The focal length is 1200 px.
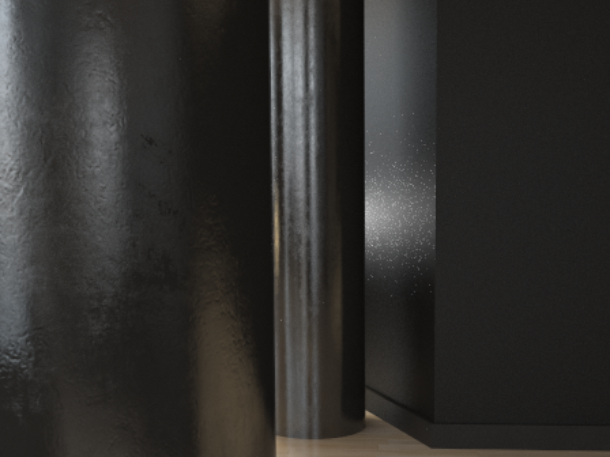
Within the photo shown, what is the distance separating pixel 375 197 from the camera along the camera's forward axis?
6.52m

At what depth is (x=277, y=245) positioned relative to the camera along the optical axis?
19.9 ft

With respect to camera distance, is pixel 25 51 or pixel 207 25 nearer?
pixel 25 51

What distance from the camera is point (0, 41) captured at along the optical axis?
1989mm

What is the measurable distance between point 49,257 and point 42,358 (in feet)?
0.58

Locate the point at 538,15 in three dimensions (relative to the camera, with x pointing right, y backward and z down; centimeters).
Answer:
(107, -573, -98)

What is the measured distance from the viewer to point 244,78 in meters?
2.32

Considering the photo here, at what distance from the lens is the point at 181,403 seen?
2.21 metres

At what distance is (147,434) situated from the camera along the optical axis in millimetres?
2162

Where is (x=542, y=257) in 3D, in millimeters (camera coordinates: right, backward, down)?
(1121, -5825, 143)

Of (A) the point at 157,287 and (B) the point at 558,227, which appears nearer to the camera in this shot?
(A) the point at 157,287

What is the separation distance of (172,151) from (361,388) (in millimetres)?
4212

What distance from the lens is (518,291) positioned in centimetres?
585

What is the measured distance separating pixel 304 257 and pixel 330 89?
2.74 ft

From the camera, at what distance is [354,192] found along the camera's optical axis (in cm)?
608

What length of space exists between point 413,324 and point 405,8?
5.15 feet

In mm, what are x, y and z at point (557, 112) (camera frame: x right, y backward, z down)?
(1167, -5761, -536)

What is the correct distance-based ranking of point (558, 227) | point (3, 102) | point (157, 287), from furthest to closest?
point (558, 227)
point (157, 287)
point (3, 102)

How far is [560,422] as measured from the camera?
5.89m

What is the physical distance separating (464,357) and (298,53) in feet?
5.51

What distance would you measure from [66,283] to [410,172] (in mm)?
4150

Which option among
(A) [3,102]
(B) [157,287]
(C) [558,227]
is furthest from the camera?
(C) [558,227]

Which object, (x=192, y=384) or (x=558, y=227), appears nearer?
(x=192, y=384)
